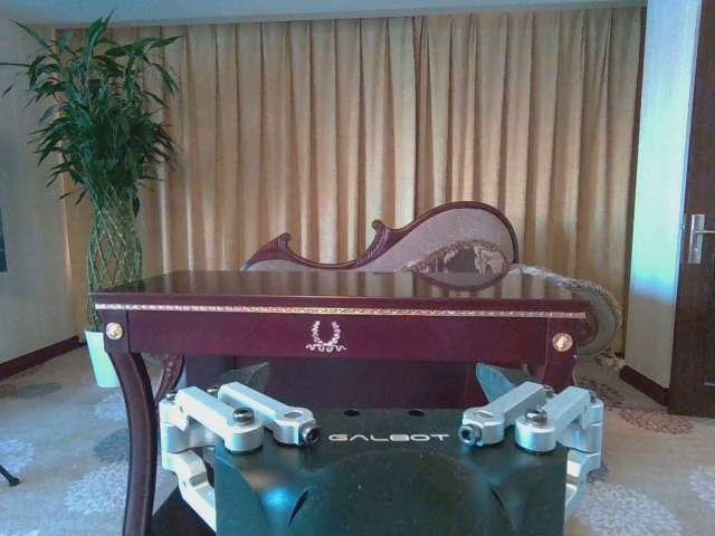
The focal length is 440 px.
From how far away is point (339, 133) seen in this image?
308.2cm

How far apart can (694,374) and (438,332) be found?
1935 millimetres

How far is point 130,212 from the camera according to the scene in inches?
105.62

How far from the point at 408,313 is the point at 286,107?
8.186 ft

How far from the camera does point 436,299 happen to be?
1.007m

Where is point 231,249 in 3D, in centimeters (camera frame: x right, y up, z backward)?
(-89.2, 14.9, -322.9)

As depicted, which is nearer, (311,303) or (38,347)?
(311,303)

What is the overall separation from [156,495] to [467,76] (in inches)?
118.12

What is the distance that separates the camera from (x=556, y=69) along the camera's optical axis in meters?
2.949

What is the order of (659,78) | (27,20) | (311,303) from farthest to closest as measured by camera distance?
(27,20)
(659,78)
(311,303)

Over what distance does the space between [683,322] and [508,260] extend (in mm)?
886

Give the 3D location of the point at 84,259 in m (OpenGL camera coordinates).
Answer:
(-2.038, 0.076, -3.296)

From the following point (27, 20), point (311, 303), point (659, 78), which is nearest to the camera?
point (311, 303)

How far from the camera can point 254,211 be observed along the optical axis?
318.6 centimetres

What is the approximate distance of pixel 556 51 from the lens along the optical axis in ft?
9.641

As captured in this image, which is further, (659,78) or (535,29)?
(535,29)

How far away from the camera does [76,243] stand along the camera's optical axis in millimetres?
3286

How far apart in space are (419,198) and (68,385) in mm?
2550

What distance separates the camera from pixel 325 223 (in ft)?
10.348

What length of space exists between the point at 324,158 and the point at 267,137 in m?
0.435

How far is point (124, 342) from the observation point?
3.628 feet

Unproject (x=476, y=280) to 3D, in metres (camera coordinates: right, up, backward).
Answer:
(0.354, -0.032, -1.253)
